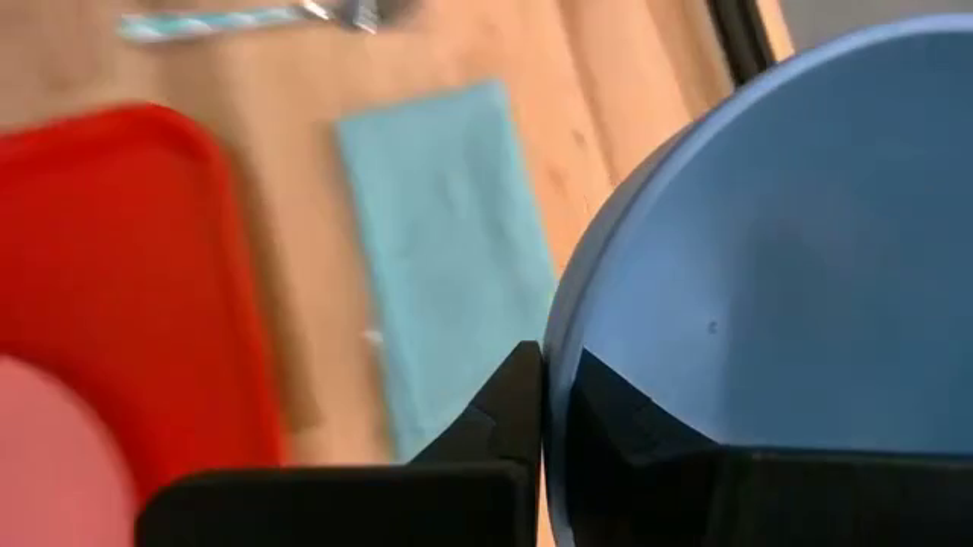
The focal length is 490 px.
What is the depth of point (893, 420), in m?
0.133
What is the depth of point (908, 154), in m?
0.114
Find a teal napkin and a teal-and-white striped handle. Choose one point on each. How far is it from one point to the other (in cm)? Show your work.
Teal napkin: pixel (453, 245), depth ~ 31.4 cm
Teal-and-white striped handle: pixel (163, 28), depth ~ 33.6 cm
Offset across the image ~ 25.4 cm
Depth offset = 33.6 - 31.4 = 2.2 cm
Total distance = sqrt(offset across the image**2 + depth offset**2) = sqrt(25.4**2 + 2.2**2) = 25.5 cm
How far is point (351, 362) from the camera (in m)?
0.318
